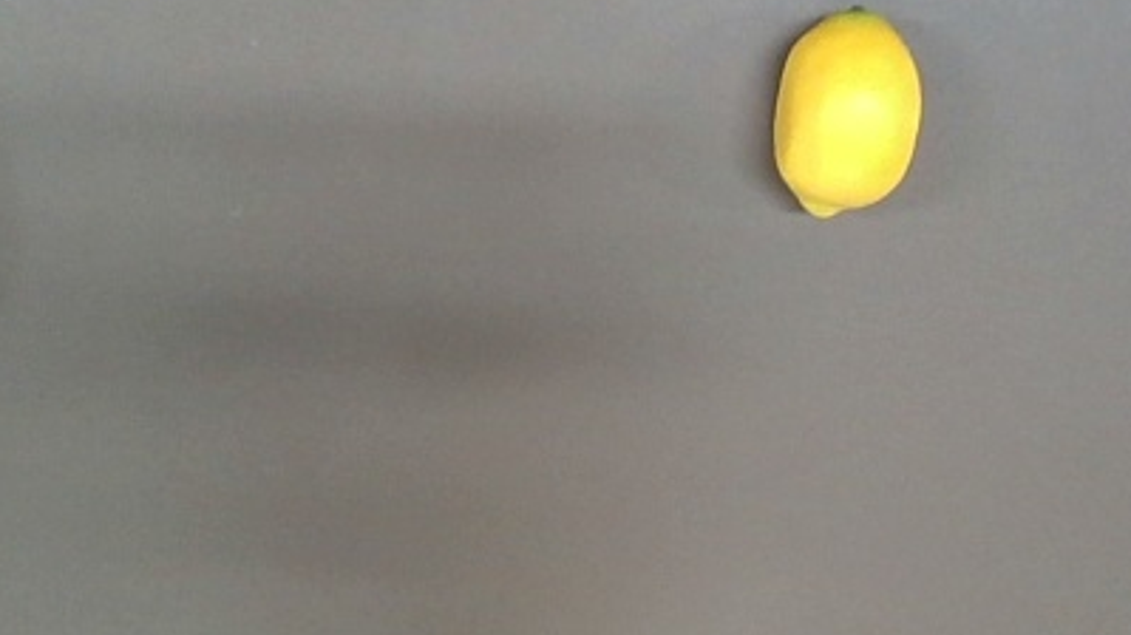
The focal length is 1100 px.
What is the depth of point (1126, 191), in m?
0.526
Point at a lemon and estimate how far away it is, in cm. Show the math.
Position in the image: (851, 89)
Edges: (847, 12), (847, 208)
Apparent size = 208 - 12 = 196 px
Physical size ≈ 8.4 cm
Depth = focal length × physical size / apparent size = 1100 × 8.4 / 196 = 47.1 cm
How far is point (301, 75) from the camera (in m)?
0.517
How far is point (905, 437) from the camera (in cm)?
55.9
